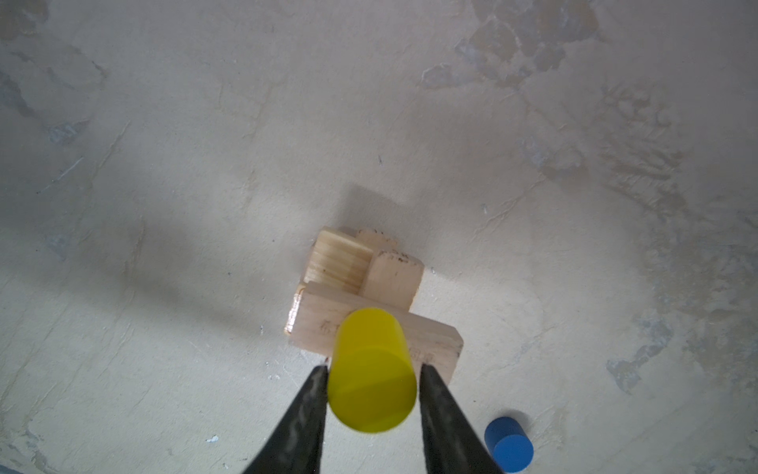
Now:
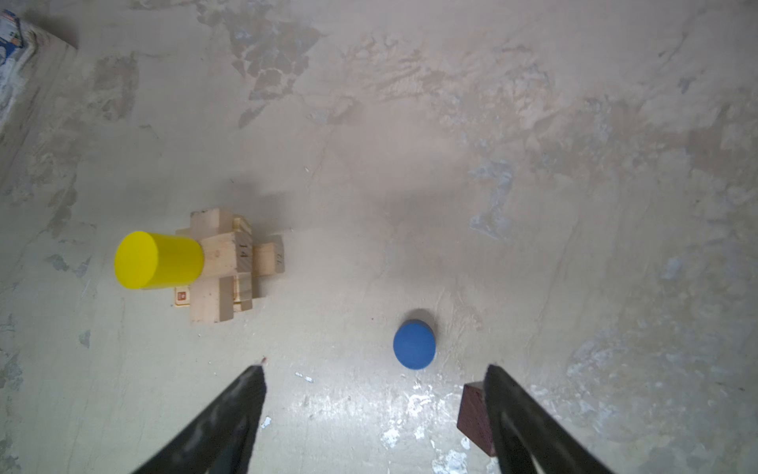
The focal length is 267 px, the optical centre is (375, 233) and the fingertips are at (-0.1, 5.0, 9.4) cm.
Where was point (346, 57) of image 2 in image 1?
[607, 95]
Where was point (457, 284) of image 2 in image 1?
[565, 407]
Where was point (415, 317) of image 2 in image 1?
[513, 417]
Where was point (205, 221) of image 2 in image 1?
[399, 276]
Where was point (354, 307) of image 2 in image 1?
[462, 383]
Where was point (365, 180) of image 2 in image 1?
[542, 266]
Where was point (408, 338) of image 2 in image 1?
[511, 447]
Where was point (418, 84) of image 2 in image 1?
[655, 196]
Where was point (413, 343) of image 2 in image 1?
[514, 452]
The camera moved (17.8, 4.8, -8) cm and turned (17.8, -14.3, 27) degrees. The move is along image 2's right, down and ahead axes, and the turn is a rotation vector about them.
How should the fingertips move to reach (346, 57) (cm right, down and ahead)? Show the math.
Same point in image 1: (607, 95)
Lens distortion: small
Corrected for the turn = (607, 95) rotated by (-17.8, 14.3, -27) degrees = (610, 61)
Parallax in x = 610 - 346 = 264 px
Pixels from centre = 610 - 375 = 235 px
Depth = (focal length · move right - pixels from centre · move ahead) / parallax = (267 · 17.8 - 235 · (-8)) / 264 = (4752.6 - (-1880)) / 264 = 6632.6 / 264 = 25.1 cm
Right of the camera ≈ -2.7 cm
Down from the camera ≈ -15.5 cm
Offset = (right, down, depth) - fingertips = (-2.7, -15.5, 25.1) - (-0.1, 5.0, 9.4) = (-2.6, -20.5, 15.7) cm
Between the fingers? no
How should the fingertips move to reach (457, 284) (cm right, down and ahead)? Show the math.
Same point in image 1: (565, 407)
Lens distortion: small
Corrected for the turn = (565, 407) rotated by (-17.8, 14.3, -27) degrees = (919, 438)
Parallax in x = 919 - 457 = 462 px
Pixels from centre = 919 - 375 = 544 px
Depth = (focal length · move right - pixels from centre · move ahead) / parallax = (267 · 17.8 - 544 · (-8)) / 462 = (4752.6 - (-4352)) / 462 = 9104.6 / 462 = 19.7 cm
Right of the camera ≈ 6.1 cm
Down from the camera ≈ 3.5 cm
Offset = (right, down, depth) - fingertips = (6.1, 3.5, 19.7) - (-0.1, 5.0, 9.4) = (6.2, -1.5, 10.3) cm
Between the fingers? no
